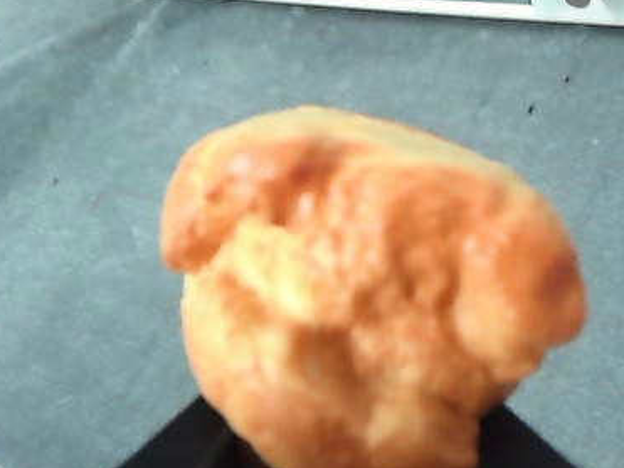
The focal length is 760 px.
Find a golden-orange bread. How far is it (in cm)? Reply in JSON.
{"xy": [364, 295], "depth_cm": 8.0}
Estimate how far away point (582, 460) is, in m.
0.287
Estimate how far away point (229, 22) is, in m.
0.490
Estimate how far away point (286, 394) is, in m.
0.077
